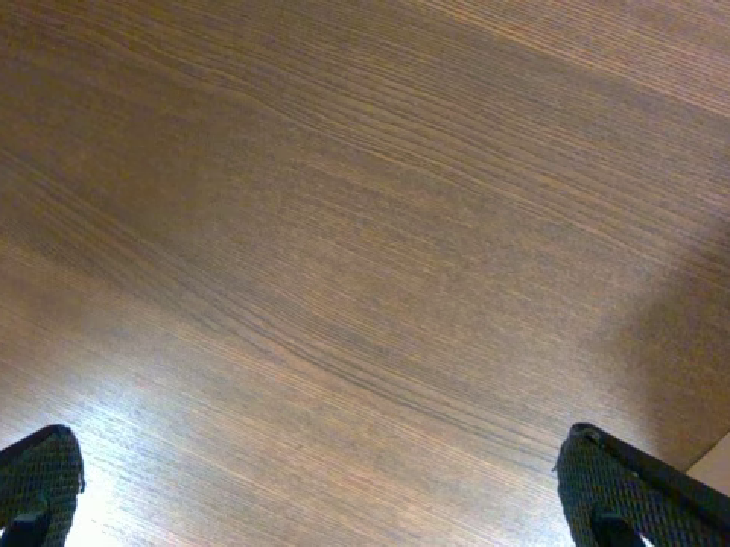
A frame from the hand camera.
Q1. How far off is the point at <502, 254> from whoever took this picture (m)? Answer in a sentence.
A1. The point at <502, 254> sits 0.358 metres from the camera.

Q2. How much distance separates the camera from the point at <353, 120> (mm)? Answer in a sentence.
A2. Measured from the camera, the point at <353, 120> is 359 millimetres away.

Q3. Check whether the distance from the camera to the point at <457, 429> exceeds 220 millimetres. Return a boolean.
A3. True

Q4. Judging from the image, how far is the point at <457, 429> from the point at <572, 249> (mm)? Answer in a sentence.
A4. A straight line from the point at <457, 429> to the point at <572, 249> would be 152 millimetres long.

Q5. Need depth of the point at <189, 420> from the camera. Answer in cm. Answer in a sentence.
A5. The z-distance from the camera to the point at <189, 420> is 38.3 centimetres.

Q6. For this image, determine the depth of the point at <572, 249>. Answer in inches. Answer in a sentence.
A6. The point at <572, 249> has a depth from the camera of 14.0 inches.

